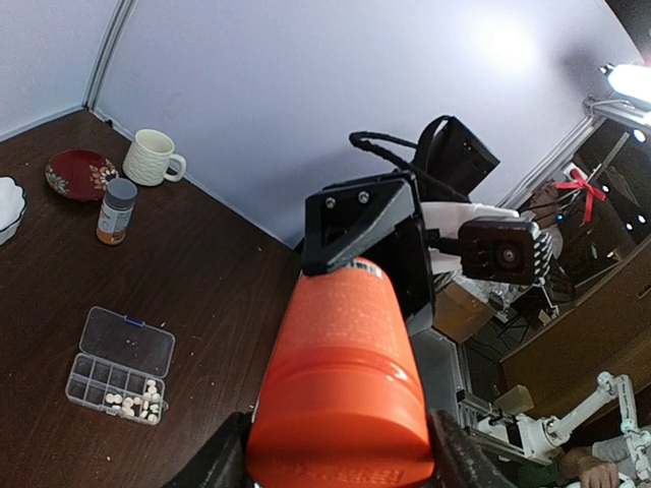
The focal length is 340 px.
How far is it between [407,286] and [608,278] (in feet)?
10.255

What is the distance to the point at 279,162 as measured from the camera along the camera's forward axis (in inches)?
30.07

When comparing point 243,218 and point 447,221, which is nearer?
point 447,221

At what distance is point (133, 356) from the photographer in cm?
39.7

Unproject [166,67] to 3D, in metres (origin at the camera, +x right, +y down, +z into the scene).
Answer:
(-0.401, -0.443, 0.663)

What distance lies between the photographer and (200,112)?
717 millimetres

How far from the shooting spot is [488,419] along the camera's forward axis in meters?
0.796

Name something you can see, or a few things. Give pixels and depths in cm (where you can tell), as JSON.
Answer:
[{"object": "grey-capped amber bottle", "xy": [115, 210], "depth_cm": 45.1}, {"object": "cream mug", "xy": [153, 157], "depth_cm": 60.0}, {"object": "box", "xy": [120, 364], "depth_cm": 37.9}, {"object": "white bowl", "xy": [5, 203]}, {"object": "red plate", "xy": [79, 173], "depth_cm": 53.1}]

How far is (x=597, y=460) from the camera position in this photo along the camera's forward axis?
0.594 m

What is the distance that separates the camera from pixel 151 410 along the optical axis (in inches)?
14.59

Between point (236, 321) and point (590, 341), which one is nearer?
point (236, 321)

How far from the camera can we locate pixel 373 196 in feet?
0.620

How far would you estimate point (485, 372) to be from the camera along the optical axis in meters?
2.703

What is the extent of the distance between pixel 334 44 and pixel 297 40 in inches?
3.06

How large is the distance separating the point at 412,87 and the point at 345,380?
0.699 meters

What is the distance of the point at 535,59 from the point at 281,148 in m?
0.606

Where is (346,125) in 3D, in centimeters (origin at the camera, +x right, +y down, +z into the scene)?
(2.4, -27.8, 70.5)
